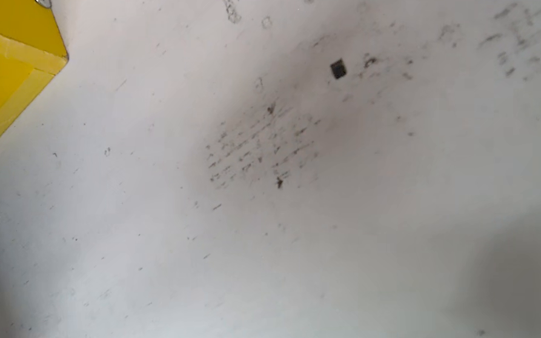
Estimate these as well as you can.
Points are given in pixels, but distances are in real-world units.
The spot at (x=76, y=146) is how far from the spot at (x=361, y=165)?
13.9 cm
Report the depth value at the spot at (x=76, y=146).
19.5 cm
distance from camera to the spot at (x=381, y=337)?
13.3 cm
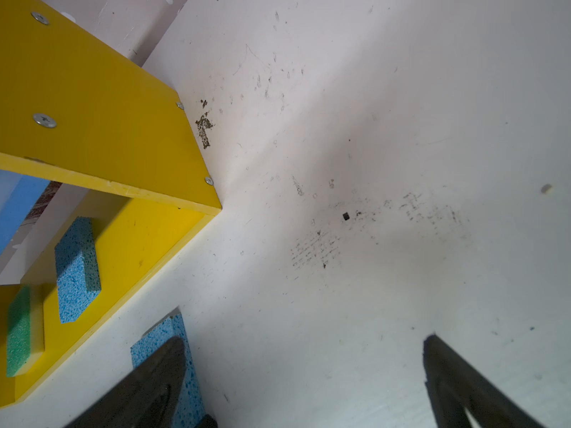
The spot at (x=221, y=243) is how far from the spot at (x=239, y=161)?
8.4 cm
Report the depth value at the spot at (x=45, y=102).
17.5 cm
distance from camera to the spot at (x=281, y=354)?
20.4 cm
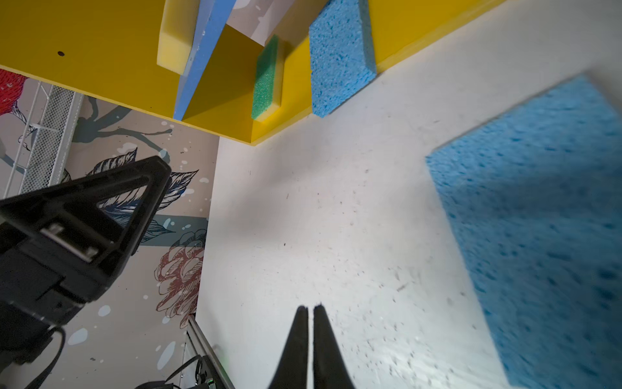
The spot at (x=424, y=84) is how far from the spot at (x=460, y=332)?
16.4 cm
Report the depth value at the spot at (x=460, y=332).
13.2 cm
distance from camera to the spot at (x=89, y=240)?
13.3 cm
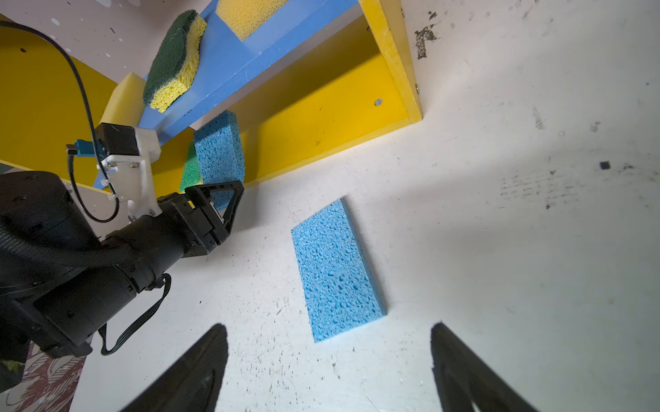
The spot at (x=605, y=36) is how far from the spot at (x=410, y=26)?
18.6 cm
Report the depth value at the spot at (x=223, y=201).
30.4 cm
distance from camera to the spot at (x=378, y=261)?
22.8 cm
